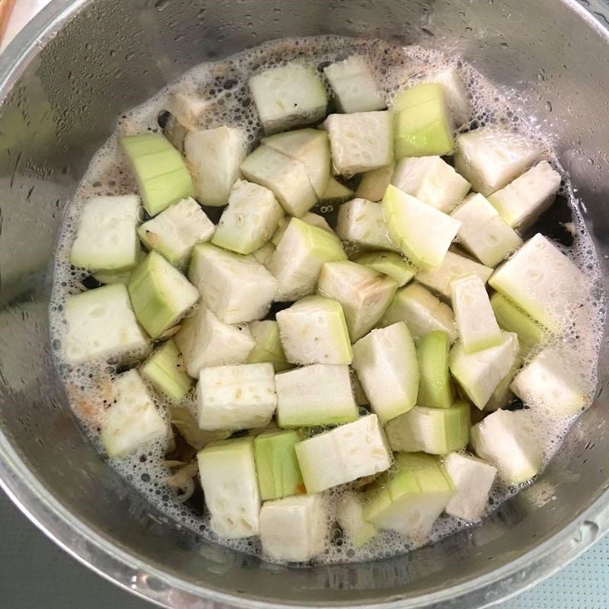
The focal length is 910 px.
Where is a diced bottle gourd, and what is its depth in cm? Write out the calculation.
Pixel: (388, 370)
Edge pixels: (384, 328), (392, 418)
Size in pixels = √((392 - 384)² + (418 - 328)²) = 90 px
True size ≈ 3.4 cm
Depth = focal length · true size / size in pixels = 910 · 3.4 / 90 = 34.4 cm
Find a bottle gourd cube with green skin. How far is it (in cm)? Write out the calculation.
Pixel: (410, 496)
Edge pixels: (381, 527), (440, 464)
Size in pixels = √((440 - 381)² + (527 - 464)²) = 86 px
True size ≈ 3.3 cm
Depth = focal length · true size / size in pixels = 910 · 3.3 / 86 = 34.9 cm
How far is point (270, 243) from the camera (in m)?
0.376
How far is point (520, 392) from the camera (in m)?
0.366
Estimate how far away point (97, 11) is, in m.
0.344
